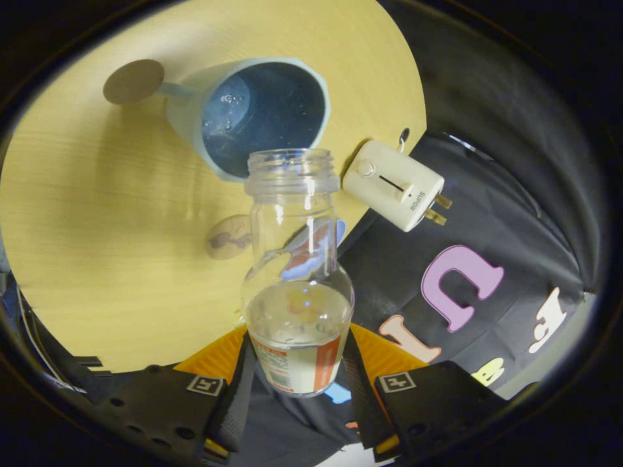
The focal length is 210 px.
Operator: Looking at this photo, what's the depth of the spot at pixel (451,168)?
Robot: 71.9 cm
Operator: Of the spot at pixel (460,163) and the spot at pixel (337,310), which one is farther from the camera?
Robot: the spot at pixel (460,163)
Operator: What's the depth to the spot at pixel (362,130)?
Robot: 34.8 cm
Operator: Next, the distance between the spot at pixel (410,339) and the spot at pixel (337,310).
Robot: 82.1 cm
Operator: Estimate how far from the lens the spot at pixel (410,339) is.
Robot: 67.6 cm
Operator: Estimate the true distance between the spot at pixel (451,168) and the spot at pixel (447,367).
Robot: 93.0 cm
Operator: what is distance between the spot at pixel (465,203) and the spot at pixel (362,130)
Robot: 62.5 cm
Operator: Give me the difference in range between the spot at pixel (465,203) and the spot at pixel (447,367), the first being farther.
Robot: 62.0 cm
